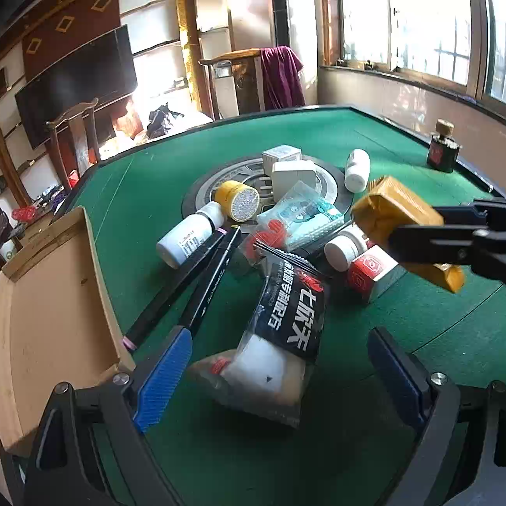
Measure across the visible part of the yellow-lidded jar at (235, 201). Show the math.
Real size: about 3.9 cm
Opposite edges: (227, 217), (244, 184)
Apparent size = sqrt((244 - 227)^2 + (217 - 184)^2) = 37 px
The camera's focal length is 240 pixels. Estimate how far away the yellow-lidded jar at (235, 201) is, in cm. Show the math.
Depth = focal length * real size / apparent size = 240 * 3.9 / 37 = 25.3 cm
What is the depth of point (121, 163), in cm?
47.8
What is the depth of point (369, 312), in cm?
17.7
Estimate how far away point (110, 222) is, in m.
0.29
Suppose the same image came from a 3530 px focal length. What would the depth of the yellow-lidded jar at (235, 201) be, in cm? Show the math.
Depth = focal length * real size / apparent size = 3530 * 3.9 / 37 = 372.1 cm
